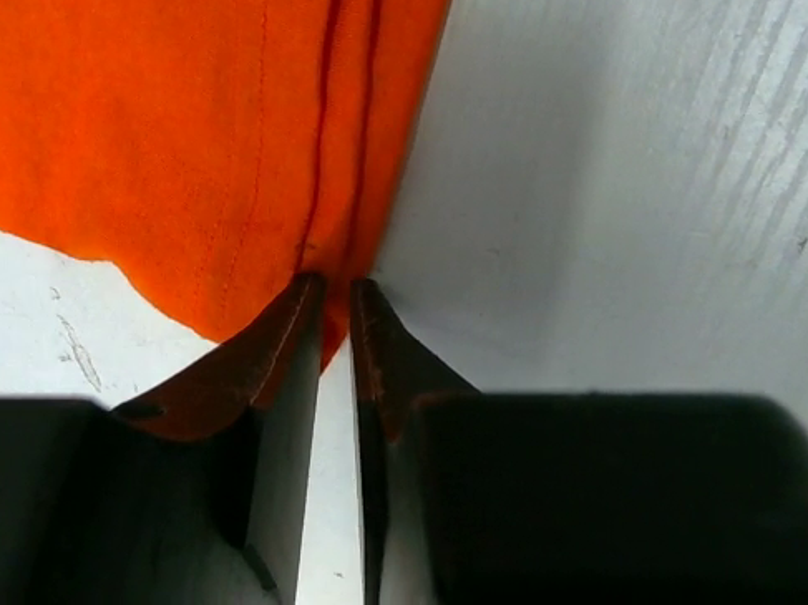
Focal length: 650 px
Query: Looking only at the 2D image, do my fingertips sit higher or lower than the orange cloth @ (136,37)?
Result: lower
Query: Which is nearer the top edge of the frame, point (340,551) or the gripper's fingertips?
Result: the gripper's fingertips
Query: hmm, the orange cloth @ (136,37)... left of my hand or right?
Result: left
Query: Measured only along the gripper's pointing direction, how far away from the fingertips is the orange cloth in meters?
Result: 0.035 m
